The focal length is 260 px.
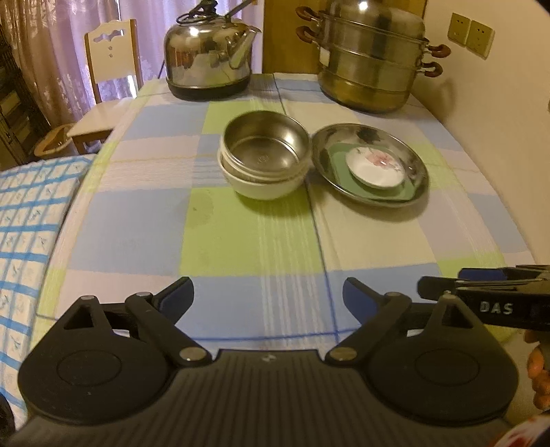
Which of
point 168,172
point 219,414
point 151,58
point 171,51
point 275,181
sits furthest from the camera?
point 151,58

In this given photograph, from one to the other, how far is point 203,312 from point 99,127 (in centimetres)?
133.5

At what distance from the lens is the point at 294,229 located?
0.338 meters

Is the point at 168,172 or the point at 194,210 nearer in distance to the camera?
the point at 194,210

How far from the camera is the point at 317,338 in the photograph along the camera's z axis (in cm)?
24.7

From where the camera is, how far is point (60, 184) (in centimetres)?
73.0

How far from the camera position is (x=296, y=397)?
0.044 metres

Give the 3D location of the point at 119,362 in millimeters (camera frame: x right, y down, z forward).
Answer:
(-38, 38, 48)

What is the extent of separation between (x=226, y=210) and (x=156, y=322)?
0.283 metres

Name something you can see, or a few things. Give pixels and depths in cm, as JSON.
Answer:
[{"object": "steel kettle", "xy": [209, 51], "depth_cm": 46.9}, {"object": "small white flowered dish", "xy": [374, 166], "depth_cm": 41.6}, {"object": "stacked steel steamer pot", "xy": [371, 61], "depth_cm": 44.8}, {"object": "white bowl", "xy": [262, 187], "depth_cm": 30.6}, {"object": "green square plate", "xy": [343, 165], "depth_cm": 41.5}, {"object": "white chair", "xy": [113, 61], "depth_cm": 112.7}]

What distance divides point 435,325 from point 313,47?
78.4 cm

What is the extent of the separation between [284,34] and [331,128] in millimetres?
402

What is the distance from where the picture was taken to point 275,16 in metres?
0.551

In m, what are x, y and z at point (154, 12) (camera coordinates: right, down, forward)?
(-0.669, -1.187, 1.025)

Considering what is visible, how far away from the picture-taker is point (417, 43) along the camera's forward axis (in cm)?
39.4

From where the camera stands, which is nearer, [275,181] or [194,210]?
[275,181]

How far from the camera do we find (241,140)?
0.349 meters

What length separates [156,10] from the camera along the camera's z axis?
1.017 meters
